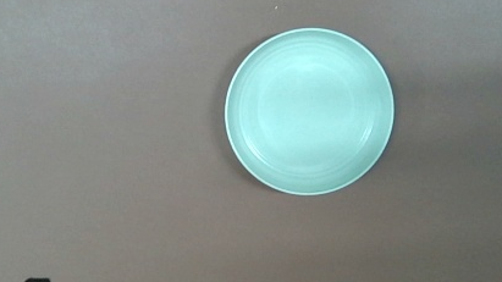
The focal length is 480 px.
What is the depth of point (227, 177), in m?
0.548
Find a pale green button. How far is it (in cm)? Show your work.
Pixel: (308, 100)
Opposite edges: (225, 111), (392, 111)
Size in pixels = 392 - 225 = 167 px
True size: about 18.0 cm
Distance from the camera = focal length * true size / size in pixels = 480 * 18.0 / 167 = 51.7 cm
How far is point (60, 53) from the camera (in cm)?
53.0
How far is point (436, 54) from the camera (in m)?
0.515
